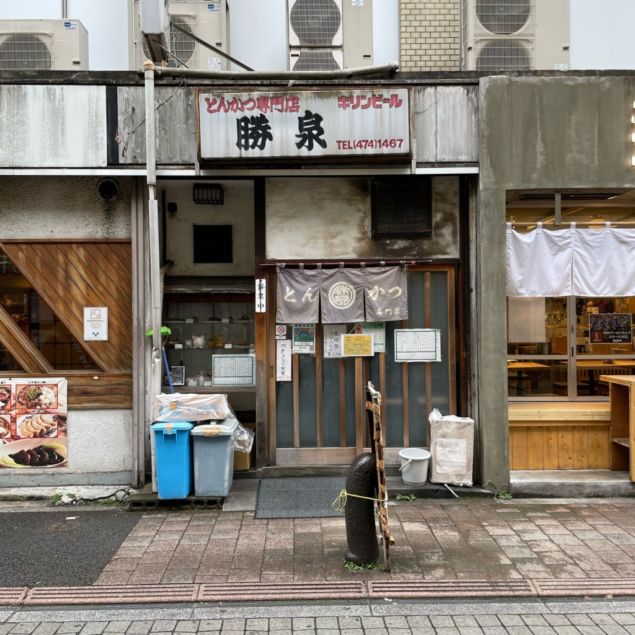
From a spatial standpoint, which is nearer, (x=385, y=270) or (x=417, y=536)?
(x=417, y=536)

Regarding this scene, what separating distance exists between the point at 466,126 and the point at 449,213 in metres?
1.25

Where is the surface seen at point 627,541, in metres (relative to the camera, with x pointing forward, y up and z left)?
(6.07, -2.57, -3.57)

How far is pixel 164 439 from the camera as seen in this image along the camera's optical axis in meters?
6.93

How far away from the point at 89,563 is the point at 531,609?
441 centimetres

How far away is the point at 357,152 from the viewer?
24.1ft

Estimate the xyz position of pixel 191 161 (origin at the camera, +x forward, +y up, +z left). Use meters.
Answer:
(7.61, 2.25, 1.81)

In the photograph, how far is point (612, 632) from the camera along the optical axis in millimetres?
4402

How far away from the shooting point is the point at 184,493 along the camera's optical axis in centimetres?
695

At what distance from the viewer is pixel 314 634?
439cm

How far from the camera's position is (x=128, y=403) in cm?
783

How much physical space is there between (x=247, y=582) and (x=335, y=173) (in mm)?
5395

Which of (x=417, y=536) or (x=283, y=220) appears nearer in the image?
(x=417, y=536)

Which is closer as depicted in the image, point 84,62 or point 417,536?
point 417,536

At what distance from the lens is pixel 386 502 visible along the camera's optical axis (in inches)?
209

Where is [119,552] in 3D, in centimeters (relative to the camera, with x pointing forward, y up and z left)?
(583, -259, 219)

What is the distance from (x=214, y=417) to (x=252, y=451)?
60.0 inches

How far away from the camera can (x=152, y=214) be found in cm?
743

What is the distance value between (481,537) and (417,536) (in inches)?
29.0

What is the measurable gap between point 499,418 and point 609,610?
10.2ft

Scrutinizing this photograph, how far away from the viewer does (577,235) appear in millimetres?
7809
